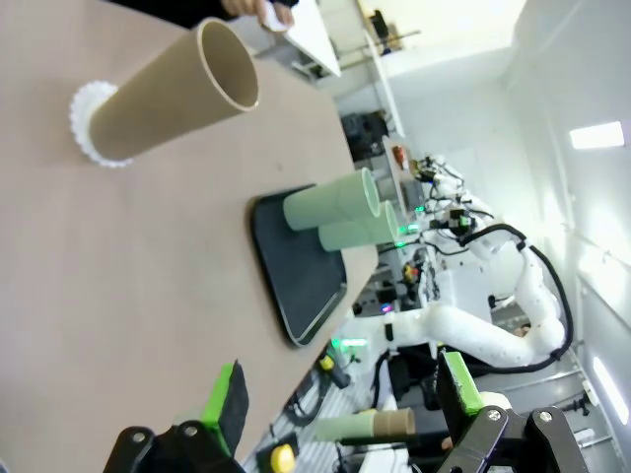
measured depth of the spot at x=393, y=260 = 93.9 in.
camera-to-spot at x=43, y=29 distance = 9.3 in.
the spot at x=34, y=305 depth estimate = 8.5 in.
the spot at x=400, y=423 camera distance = 30.6 in.
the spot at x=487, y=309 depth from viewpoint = 88.9 in.
